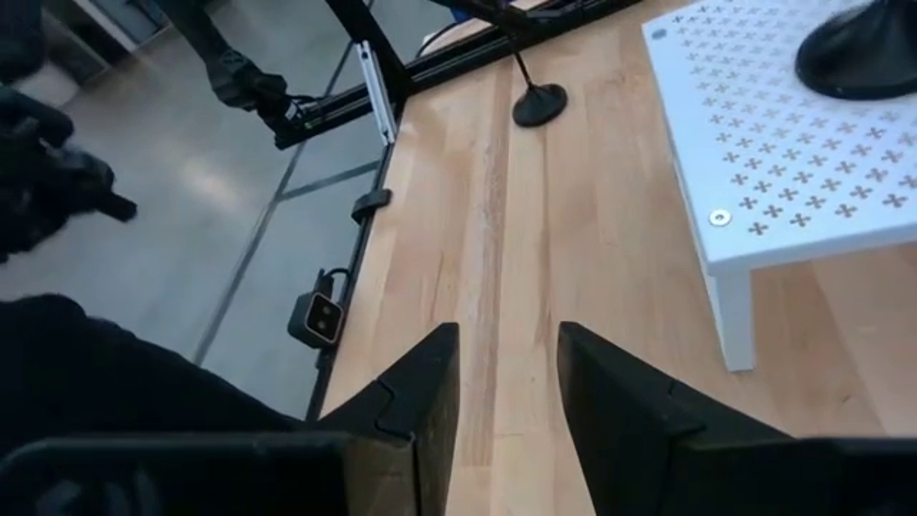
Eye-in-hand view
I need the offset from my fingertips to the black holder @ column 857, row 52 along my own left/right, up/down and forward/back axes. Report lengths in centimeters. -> right 18.0, up 7.2 and forward 14.9
